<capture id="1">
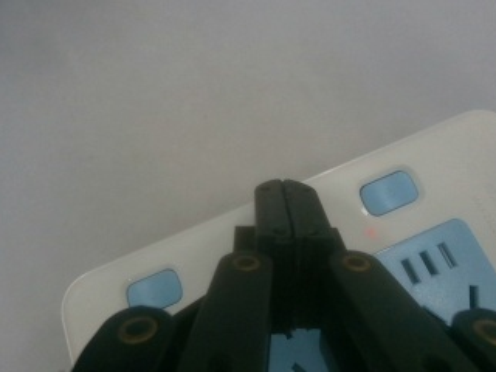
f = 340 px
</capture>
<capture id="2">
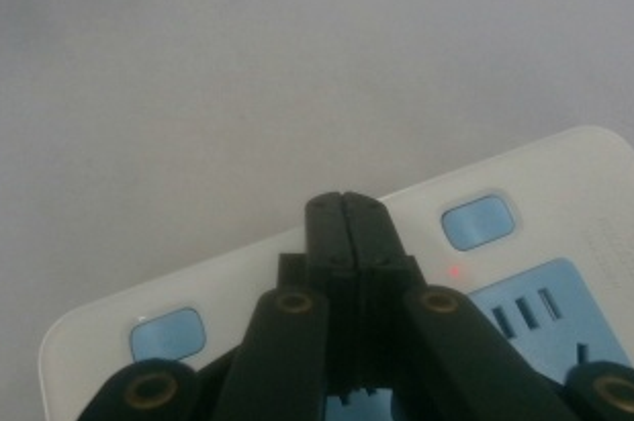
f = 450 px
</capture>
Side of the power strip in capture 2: right.
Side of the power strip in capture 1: right.
